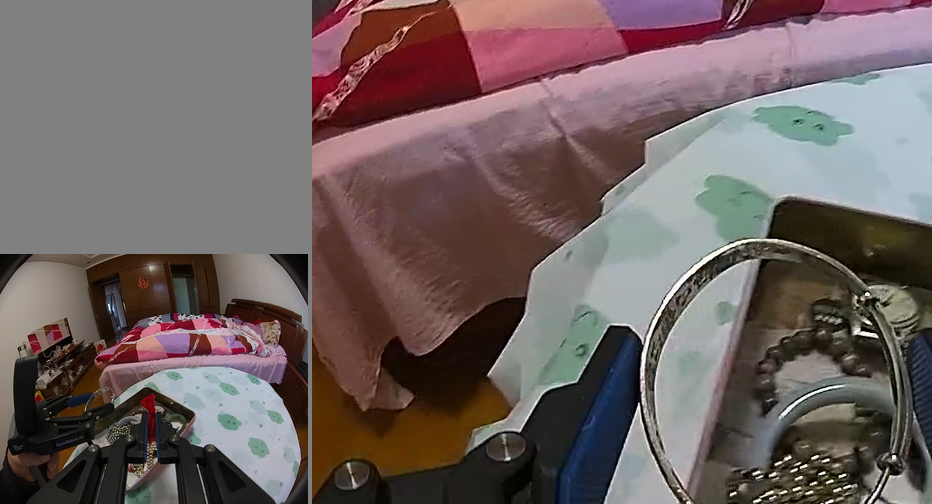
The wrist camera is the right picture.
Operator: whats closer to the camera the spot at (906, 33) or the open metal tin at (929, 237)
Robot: The open metal tin at (929, 237) is nearer the lens.
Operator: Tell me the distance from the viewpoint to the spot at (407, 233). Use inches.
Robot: Depth: 29.0in.
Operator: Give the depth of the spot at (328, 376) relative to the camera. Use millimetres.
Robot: I'd say 995mm.
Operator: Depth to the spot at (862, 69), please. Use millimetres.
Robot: About 796mm from the camera.
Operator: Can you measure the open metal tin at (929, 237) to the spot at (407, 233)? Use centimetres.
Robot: The distance is about 67.7cm.
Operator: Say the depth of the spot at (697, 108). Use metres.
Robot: That's 0.752m.
